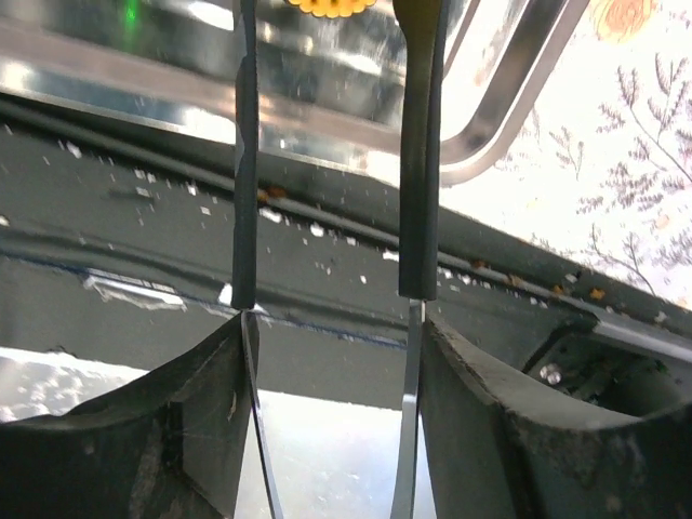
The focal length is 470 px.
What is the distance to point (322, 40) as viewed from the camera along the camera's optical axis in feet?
0.615

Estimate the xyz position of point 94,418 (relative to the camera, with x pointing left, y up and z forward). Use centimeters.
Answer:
(3.5, -2.2, 6.4)

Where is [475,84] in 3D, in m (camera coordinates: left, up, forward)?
(-0.058, 0.079, 0.212)

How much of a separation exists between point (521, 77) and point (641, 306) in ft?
0.755

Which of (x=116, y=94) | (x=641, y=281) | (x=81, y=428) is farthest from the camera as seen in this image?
(x=641, y=281)

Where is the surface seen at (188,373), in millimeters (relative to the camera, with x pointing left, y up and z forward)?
(32, -23, 93)

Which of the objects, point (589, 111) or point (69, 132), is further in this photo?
point (589, 111)

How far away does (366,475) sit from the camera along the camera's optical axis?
381mm

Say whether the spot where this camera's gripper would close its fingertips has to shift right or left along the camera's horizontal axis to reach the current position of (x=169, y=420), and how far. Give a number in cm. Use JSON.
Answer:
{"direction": "left", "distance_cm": 2.5}

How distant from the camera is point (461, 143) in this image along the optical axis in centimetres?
22.4

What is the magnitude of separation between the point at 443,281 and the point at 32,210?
21.3 cm

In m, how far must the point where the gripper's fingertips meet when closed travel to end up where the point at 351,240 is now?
0.103

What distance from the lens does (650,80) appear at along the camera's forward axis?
0.231 metres

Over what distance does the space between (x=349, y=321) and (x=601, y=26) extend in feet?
0.635

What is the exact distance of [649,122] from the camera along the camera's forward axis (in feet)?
0.804

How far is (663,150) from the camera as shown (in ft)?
0.846

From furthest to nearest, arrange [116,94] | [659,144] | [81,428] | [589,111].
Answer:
[659,144] > [589,111] > [116,94] > [81,428]

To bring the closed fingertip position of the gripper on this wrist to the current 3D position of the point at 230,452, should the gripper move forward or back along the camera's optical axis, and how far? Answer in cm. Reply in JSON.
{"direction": "back", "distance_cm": 3.7}

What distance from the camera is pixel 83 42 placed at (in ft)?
0.556

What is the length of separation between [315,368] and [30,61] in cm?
21.1

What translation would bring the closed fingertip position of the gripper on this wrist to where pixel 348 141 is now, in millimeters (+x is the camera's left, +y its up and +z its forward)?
(-4, 72, 58)

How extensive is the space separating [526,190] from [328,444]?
227mm

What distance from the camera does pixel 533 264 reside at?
29.5cm

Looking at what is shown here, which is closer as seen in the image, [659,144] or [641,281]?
[659,144]

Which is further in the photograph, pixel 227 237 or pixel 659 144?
pixel 659 144

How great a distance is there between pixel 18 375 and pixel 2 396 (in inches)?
0.77

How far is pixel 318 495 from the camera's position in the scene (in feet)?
1.263
